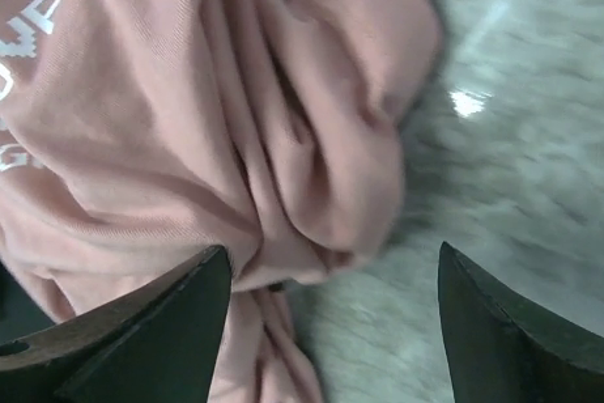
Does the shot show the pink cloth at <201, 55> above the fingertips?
Yes.
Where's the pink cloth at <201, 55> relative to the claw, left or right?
For the pink cloth at <201, 55>, it's left.
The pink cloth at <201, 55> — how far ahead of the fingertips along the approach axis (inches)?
Still 1.2 in.
